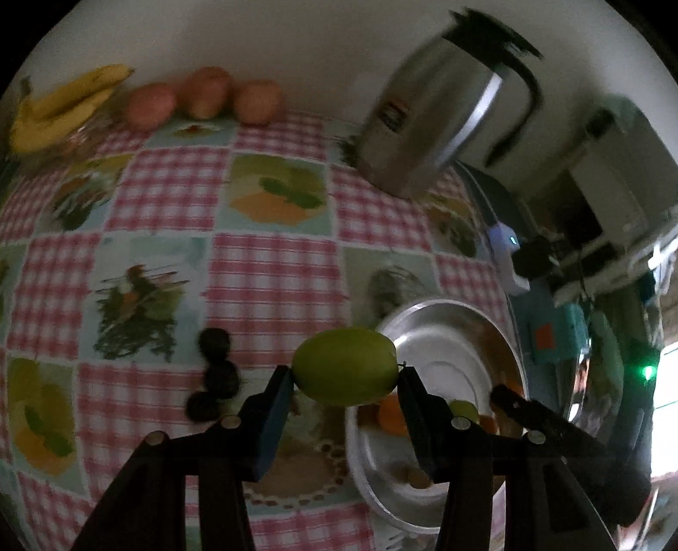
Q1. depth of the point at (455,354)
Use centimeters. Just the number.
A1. 26.2

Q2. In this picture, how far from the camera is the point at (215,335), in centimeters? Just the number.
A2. 17.5

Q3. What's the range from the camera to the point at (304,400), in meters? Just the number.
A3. 0.193

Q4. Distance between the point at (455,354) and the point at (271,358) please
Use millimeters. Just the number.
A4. 193

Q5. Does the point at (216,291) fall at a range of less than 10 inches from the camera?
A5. yes

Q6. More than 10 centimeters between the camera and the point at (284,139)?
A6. yes

